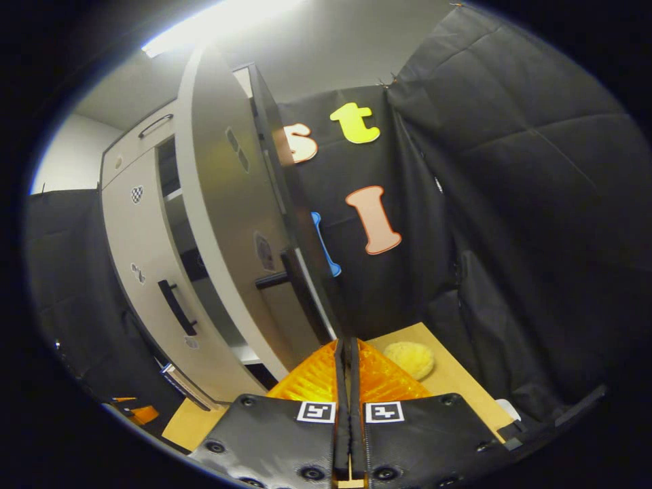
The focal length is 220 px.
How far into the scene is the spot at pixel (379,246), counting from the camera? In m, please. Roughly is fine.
roughly 0.90 metres

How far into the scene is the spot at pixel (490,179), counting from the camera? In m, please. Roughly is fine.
roughly 0.52 metres

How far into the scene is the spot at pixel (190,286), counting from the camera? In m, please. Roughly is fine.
roughly 0.40 metres

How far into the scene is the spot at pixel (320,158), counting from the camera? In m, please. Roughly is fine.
roughly 0.86 metres

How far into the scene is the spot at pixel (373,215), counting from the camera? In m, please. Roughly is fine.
roughly 0.89 metres

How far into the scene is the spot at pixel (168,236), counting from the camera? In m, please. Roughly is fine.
roughly 0.39 metres

